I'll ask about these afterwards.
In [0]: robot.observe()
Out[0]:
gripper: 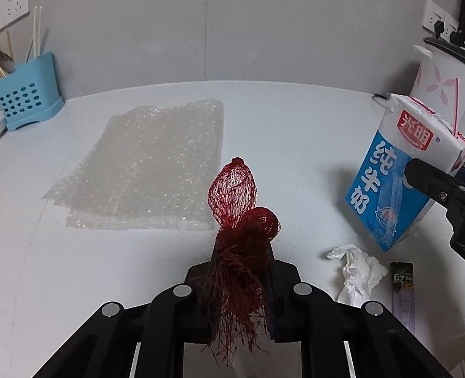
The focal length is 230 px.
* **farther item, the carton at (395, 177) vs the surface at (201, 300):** carton at (395, 177)
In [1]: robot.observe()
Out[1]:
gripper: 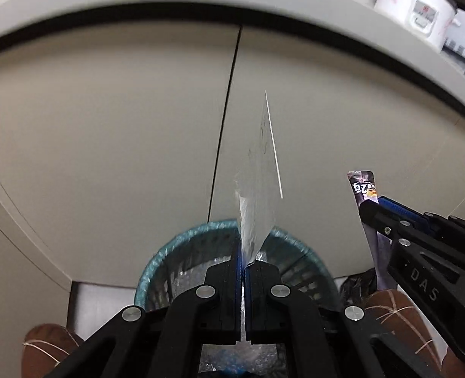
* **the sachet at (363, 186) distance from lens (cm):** 17
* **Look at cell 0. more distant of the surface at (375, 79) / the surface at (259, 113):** surface at (375, 79)
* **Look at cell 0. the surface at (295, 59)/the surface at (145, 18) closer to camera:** surface at (145, 18)
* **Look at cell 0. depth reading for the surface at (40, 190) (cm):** 22
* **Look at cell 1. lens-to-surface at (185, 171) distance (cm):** 29
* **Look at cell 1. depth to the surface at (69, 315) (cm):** 54
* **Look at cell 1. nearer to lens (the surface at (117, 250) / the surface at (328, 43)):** surface at (328, 43)
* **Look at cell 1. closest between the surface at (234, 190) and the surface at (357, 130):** surface at (357, 130)
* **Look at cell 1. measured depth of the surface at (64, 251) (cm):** 43
